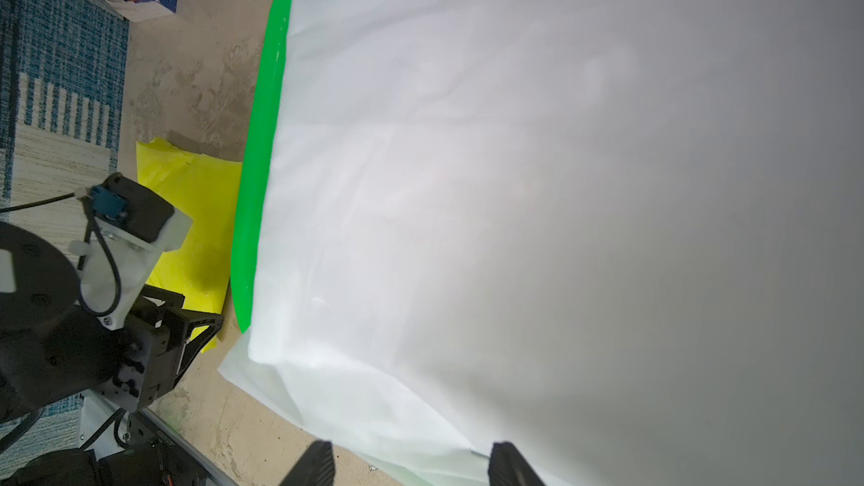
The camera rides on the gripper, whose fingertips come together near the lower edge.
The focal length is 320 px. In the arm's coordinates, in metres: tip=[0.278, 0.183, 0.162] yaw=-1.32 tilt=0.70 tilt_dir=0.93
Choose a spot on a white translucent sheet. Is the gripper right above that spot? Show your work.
White translucent sheet: pixel (503, 222)
Where the gripper would land: (454, 426)
Gap right in the picture ≈ 0.022 m
Gap up in the picture ≈ 0.072 m
Picture right, in the arm's axes = (cos(yaw), sin(yaw)) = (cos(-1.32), sin(-1.32)) = (0.248, -0.969)
Picture up, in the arm's axes = (-sin(yaw), cos(yaw)) = (0.969, 0.248)
Move = gap right * picture right + gap up * picture up = 0.022 * (0.248, -0.969) + 0.072 * (0.969, 0.248) = (0.075, -0.003) m
Target = tip + move = (0.278, 0.183) + (0.075, -0.003) = (0.353, 0.180) m
Distance to move = sqrt(0.075^2 + (-0.003)^2) = 0.075 m
Lined up (within 0.02 m)? 0.075 >= 0.02, so no
